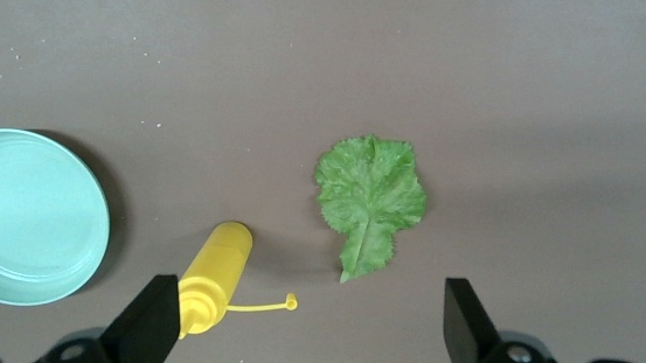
If a spotlight sweeping sideways lit the yellow squeeze bottle at column 207, row 285 first and then the leaf at column 373, row 197, which way was it moving, left or right? Answer in JSON.
Answer:
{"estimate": "right"}
After swapping the positions of the yellow squeeze bottle at column 207, row 285 and the leaf at column 373, row 197 in an editor, which side of the leaf at column 373, row 197 is the yellow squeeze bottle at column 207, row 285 on, right or left? Answer in JSON.
Answer:
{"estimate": "right"}
With y growing downward, would a filter keeping objects whose y is greater than the y of the leaf at column 373, row 197 keep the yellow squeeze bottle at column 207, row 285? Answer in JSON.
Answer:
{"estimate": "yes"}
